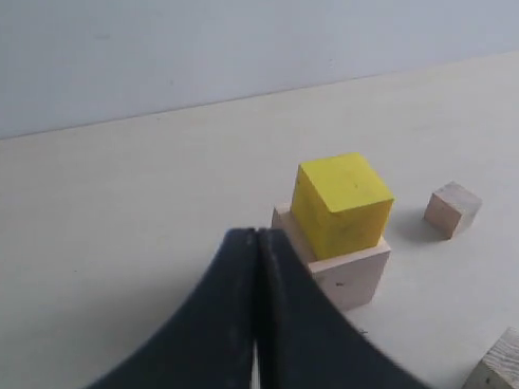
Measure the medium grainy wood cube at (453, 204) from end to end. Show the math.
Physical size ~ 5.3 cm
Edge pixels: (438, 229), (464, 189)
Apparent size = sqrt((464 - 438)**2 + (229 - 189)**2) = 48 px
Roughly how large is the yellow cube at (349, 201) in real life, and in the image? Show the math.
Physical size ~ 8.8 cm
Edge pixels: (294, 215), (390, 191)
Apparent size = sqrt((390 - 294)**2 + (215 - 191)**2) = 99 px
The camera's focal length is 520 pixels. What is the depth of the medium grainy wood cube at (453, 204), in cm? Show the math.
Distance = focal length * physical size / apparent size = 520 * 5.3 / 48 = 57.4 cm
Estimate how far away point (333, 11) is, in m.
0.725
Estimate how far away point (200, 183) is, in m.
0.616
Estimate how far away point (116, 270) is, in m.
0.512
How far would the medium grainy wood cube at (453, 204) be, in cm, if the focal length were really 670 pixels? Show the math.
Distance = focal length * physical size / apparent size = 670 * 5.3 / 48 = 74.0 cm
